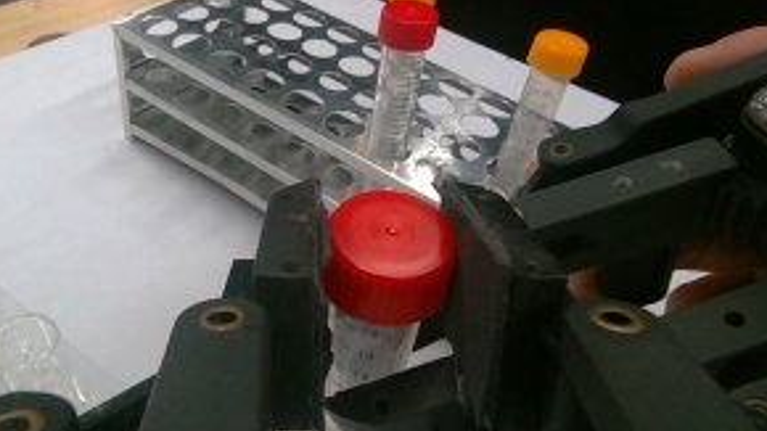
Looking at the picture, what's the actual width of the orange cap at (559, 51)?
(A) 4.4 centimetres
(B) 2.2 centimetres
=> (B)
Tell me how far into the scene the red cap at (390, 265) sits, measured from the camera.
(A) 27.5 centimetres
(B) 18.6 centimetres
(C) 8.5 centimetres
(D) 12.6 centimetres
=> (C)
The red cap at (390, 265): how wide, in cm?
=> 1.9 centimetres
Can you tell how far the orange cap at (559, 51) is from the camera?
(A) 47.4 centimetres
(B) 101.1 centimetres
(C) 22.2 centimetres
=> (C)
